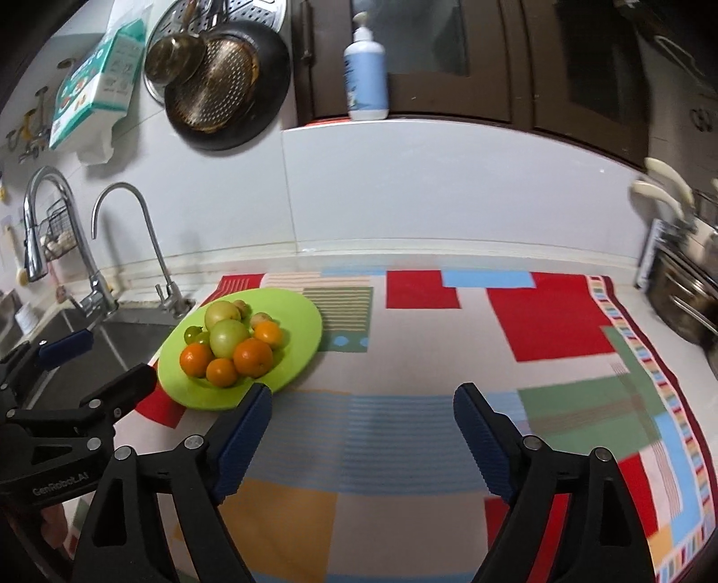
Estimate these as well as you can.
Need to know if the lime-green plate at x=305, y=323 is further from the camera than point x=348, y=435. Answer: yes
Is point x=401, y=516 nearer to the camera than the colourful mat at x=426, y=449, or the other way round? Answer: Point x=401, y=516 is the nearer one.
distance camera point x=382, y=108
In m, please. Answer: Somewhere near 0.325 metres.
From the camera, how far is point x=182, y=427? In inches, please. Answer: Maybe 8.7 inches.
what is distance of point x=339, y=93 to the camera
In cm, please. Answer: The depth is 35.1 centimetres.
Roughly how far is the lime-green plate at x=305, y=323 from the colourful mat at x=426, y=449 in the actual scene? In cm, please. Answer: 20.3 centimetres or so.
